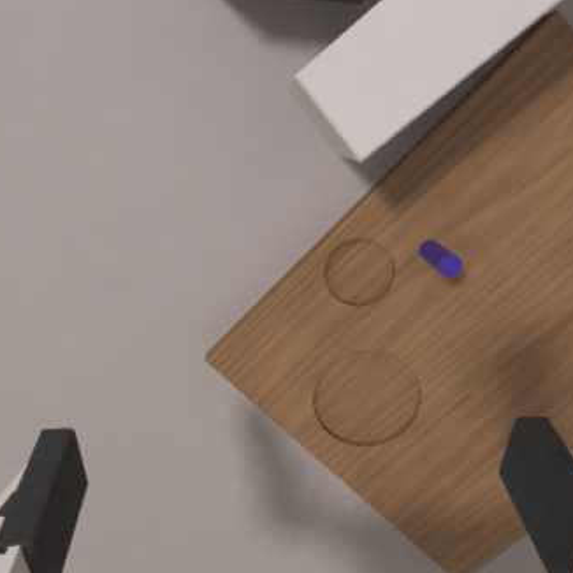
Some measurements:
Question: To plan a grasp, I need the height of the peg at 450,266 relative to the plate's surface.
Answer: 2.6 centimetres.

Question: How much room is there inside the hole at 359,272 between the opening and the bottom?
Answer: 0.4 centimetres.

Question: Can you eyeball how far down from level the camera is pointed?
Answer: 74°.

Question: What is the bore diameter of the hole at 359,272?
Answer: 2.8 centimetres.

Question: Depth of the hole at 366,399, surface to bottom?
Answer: 0.4 centimetres.

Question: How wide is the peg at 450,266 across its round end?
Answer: 0.8 centimetres.

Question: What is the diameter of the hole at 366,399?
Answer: 4.5 centimetres.

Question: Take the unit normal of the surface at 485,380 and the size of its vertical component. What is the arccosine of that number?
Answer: 0°.

